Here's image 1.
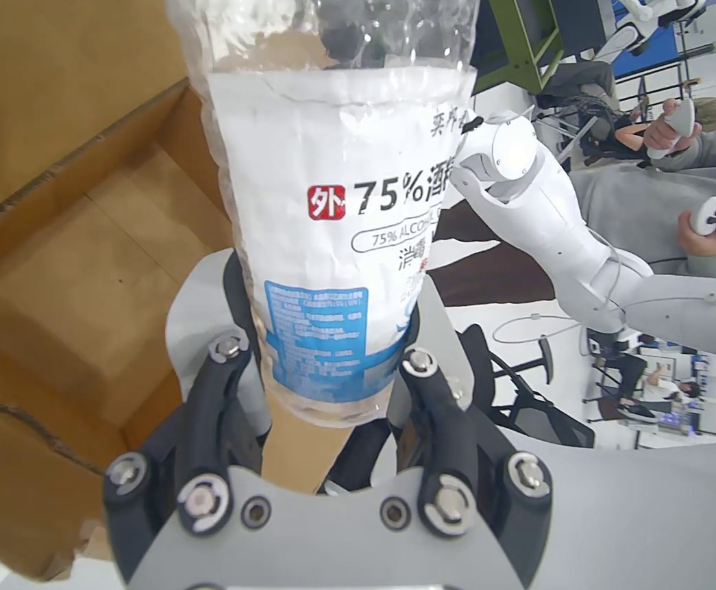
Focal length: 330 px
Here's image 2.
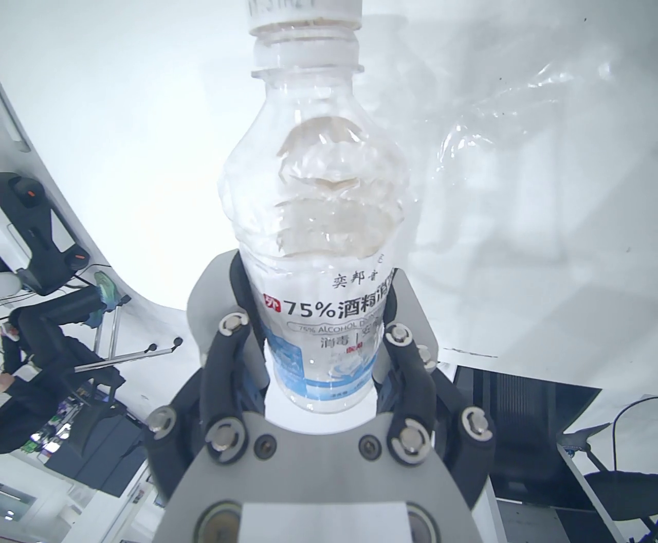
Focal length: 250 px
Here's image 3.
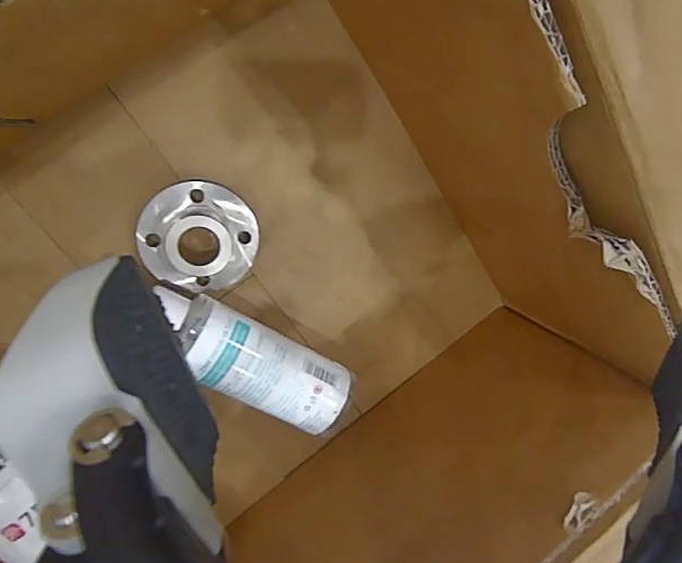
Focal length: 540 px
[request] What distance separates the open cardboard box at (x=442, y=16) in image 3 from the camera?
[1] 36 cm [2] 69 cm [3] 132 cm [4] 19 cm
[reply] 4
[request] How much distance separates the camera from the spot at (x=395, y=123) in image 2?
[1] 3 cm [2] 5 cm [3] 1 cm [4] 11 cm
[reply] 4
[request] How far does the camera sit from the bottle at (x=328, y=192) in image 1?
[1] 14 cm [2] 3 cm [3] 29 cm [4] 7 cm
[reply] 4
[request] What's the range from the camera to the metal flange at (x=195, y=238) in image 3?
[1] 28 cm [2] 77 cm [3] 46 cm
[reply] 1
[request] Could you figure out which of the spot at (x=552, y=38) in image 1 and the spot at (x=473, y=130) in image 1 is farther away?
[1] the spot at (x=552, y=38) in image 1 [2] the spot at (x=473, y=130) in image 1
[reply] 1
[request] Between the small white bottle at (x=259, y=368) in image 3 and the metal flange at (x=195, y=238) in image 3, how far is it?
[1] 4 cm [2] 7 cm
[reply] 2
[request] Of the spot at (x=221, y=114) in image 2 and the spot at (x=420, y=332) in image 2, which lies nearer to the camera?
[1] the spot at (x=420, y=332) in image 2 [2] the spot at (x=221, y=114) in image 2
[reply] 1
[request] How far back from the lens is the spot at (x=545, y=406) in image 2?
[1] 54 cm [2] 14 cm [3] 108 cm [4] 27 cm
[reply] 1
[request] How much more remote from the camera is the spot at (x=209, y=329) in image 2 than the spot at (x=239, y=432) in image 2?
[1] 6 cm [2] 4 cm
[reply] 2
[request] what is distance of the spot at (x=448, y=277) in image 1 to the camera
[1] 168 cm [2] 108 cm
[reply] 2
